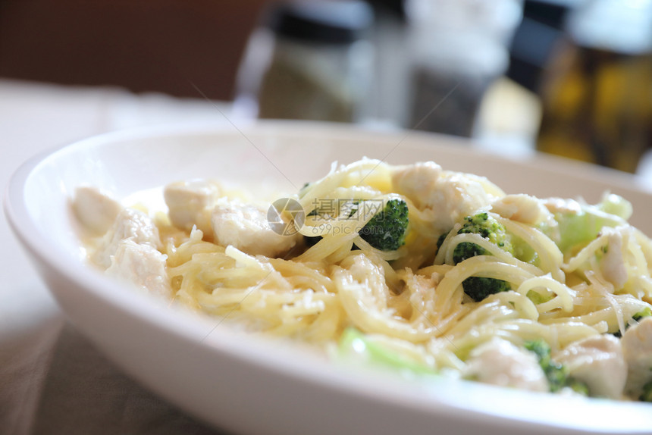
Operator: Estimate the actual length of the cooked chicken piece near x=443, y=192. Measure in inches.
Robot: 1.5
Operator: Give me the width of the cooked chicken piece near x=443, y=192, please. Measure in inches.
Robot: 0.9
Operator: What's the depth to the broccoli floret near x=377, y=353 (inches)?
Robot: 10.5
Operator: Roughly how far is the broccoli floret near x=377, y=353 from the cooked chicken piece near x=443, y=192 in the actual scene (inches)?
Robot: 3.8
